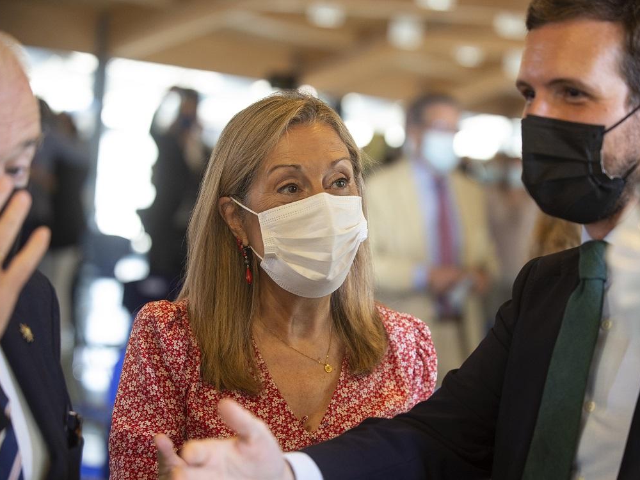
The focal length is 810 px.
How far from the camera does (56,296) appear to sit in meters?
1.95

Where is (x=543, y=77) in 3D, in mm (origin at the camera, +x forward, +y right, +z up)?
(1980, 550, 400)

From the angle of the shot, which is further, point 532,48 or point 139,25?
point 139,25

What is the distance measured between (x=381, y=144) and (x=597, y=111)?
3557mm

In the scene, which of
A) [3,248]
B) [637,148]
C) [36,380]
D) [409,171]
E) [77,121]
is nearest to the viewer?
[3,248]

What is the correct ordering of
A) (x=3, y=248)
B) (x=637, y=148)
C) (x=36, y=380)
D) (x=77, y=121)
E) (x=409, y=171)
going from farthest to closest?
(x=77, y=121)
(x=409, y=171)
(x=637, y=148)
(x=36, y=380)
(x=3, y=248)

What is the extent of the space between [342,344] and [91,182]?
9.24 metres

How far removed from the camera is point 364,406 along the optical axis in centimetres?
209

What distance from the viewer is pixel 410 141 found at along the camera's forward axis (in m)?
4.54

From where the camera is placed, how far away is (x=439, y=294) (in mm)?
4113

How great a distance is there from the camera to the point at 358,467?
179cm

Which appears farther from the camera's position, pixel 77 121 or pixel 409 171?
pixel 77 121

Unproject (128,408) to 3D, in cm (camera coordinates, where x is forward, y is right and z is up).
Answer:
(193, -45, -40)

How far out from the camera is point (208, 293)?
2.12 metres

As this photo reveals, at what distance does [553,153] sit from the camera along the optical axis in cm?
194

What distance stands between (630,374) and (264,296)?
0.95 metres

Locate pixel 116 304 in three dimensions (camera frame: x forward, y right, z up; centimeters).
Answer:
(991, -245, -78)

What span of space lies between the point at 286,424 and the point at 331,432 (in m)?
0.12

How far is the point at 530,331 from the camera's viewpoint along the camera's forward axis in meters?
1.86

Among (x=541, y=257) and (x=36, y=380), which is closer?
(x=36, y=380)

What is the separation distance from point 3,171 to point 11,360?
0.36 meters

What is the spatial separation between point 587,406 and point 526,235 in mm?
4048

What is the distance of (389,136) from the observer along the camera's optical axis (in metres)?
15.7
